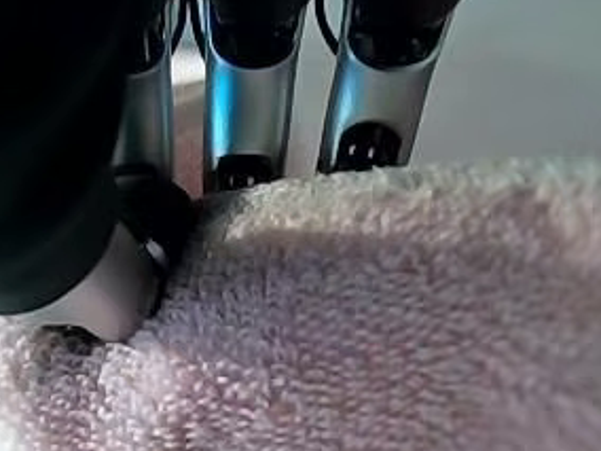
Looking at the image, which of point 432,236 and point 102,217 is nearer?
point 102,217

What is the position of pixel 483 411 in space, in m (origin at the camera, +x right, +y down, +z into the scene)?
(0.029, 0.030, 0.111)

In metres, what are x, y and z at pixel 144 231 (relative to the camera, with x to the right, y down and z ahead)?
(-0.025, 0.001, 0.107)

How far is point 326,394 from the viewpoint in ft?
0.333

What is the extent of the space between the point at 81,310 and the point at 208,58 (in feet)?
0.182

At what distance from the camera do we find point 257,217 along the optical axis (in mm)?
116

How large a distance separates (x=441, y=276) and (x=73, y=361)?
0.061 metres

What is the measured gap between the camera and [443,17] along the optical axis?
0.386 ft

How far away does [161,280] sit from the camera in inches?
4.04

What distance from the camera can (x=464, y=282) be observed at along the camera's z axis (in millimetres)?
116

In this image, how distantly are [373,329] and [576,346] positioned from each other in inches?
1.36

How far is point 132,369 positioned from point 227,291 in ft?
0.065

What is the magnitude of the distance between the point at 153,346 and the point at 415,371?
42 millimetres

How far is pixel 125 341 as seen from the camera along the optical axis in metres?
0.097

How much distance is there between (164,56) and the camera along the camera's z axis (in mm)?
114

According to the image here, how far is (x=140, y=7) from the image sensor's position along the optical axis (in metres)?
0.084

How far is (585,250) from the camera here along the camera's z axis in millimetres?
123

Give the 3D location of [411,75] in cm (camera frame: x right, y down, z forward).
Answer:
(1.8, -2.4, 12.3)

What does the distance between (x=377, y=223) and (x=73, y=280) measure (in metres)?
0.053
